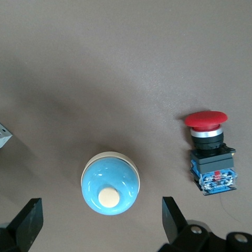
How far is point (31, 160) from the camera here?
22.1 cm

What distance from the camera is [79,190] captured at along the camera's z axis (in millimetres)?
229

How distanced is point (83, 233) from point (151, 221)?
0.08 m

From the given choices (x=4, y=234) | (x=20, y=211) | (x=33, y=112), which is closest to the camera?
(x=4, y=234)

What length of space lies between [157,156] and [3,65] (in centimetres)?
18.9

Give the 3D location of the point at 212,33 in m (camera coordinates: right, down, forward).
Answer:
(0.085, -0.092, 0.204)

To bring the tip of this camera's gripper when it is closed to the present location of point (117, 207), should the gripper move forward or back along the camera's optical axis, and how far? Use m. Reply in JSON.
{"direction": "forward", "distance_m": 0.030}

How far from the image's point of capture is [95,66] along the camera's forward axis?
0.677 feet

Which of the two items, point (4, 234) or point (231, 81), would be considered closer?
point (4, 234)

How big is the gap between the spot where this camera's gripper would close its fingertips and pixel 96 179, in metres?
0.03

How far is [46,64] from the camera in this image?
0.671ft

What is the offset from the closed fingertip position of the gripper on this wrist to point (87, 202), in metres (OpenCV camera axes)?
(-0.019, 0.016, 0.037)

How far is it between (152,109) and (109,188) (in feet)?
0.30

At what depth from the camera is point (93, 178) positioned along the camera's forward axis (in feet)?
0.64

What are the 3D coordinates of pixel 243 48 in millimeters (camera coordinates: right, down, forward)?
(117, -78, 207)

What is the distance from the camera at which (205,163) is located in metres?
0.20

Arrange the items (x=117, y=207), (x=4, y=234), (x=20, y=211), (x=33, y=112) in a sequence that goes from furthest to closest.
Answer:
1. (x=33, y=112)
2. (x=117, y=207)
3. (x=20, y=211)
4. (x=4, y=234)

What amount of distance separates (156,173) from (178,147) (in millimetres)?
38

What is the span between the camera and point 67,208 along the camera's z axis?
0.761ft

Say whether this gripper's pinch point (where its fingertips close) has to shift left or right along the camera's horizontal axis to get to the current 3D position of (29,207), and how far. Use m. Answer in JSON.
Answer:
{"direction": "left", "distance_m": 0.044}

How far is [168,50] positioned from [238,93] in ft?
0.28

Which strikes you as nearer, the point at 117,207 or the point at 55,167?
the point at 117,207

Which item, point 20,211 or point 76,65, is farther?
point 76,65

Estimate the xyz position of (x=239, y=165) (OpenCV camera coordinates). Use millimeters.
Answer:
(124, 44, 228)

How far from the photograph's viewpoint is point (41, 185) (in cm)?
22.6

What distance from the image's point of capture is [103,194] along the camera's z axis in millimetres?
187

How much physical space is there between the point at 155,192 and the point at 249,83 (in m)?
0.15
